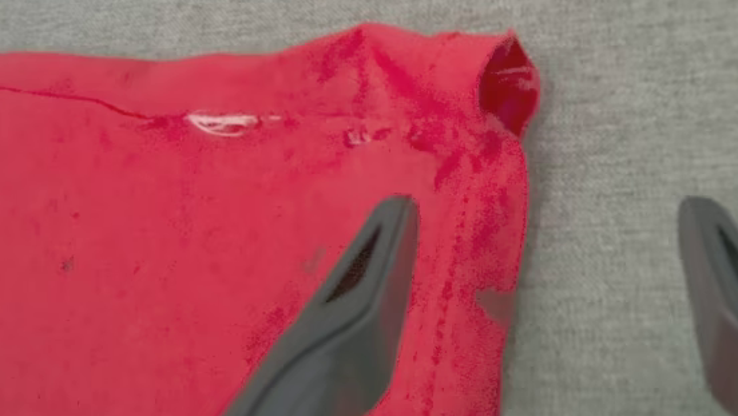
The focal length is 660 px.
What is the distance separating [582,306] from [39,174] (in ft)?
0.492

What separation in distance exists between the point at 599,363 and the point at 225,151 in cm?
10.3

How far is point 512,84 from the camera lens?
0.136m

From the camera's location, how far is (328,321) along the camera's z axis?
0.086 m

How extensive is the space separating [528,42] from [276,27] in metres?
0.069

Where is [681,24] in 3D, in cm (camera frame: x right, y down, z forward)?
(6.6, -4.0, 12.9)

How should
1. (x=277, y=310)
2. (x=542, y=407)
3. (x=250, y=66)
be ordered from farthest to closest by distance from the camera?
(x=250, y=66) → (x=277, y=310) → (x=542, y=407)

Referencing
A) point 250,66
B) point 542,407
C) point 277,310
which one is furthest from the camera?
point 250,66

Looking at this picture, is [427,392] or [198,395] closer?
[427,392]

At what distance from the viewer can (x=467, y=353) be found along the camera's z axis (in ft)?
0.422

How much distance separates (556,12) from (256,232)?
3.38 inches

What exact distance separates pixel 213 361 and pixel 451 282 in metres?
0.059

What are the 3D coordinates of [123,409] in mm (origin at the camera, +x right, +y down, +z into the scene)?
(-53, 45, 164)

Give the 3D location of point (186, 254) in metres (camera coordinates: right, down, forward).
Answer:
(-0.042, 0.011, 0.169)

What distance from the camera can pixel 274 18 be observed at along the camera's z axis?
18.0cm

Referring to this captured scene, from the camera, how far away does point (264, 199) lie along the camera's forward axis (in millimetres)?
163

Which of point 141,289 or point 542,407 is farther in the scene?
point 141,289

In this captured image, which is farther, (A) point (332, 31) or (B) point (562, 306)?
(A) point (332, 31)

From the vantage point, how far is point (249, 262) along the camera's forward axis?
0.161 m

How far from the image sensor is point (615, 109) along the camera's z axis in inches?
5.14

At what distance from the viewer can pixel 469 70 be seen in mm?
135

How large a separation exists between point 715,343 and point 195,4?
16.6 cm

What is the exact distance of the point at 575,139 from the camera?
133mm
